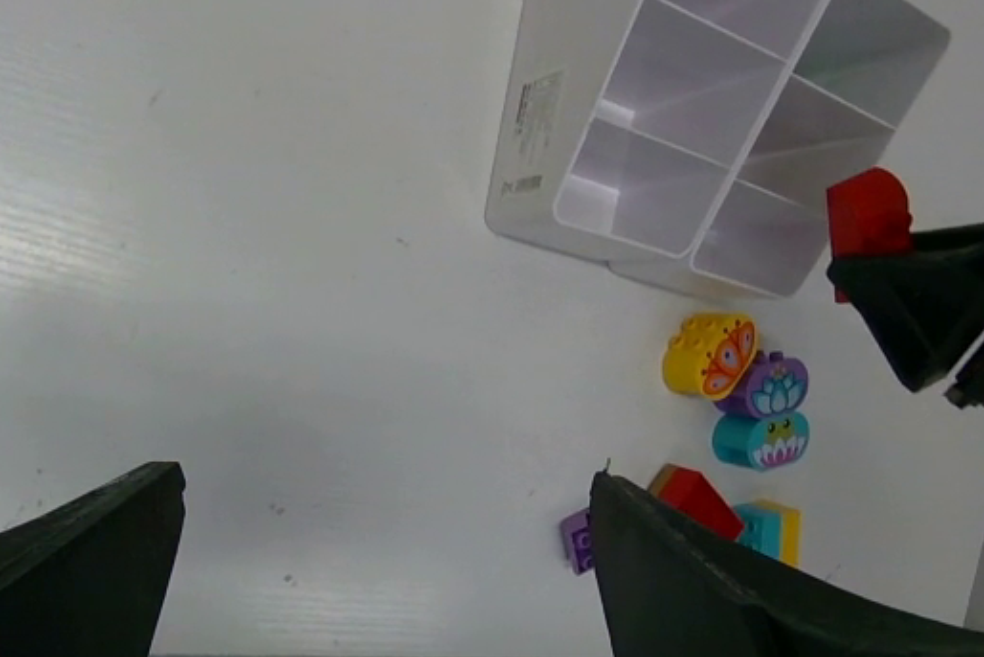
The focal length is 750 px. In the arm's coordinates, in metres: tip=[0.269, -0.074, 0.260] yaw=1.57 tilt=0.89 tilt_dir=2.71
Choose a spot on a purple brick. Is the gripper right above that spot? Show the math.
Purple brick: at (575, 529)
Where the gripper would land: (171, 389)
Error right in the picture ≈ 0.242 m
Error up in the picture ≈ -0.096 m
Picture right, in the arm's axes = (cos(yaw), sin(yaw)) = (cos(1.57), sin(1.57)) = (0.001, 1.000)
Picture up, in the arm's axes = (-sin(yaw), cos(yaw)) = (-1.000, 0.001)
Move = error right × picture right + error up × picture up = 0.242 × (0.001, 1.000) + (-0.096) × (-1.000, 0.001) = (0.096, 0.242) m
New position = tip + move = (0.269, -0.074) + (0.096, 0.242) = (0.365, 0.168) m
Length of the move = √(0.096² + 0.242²) = 0.260 m
Lined up (within 0.02 m)? 0.260 ≥ 0.02, so no
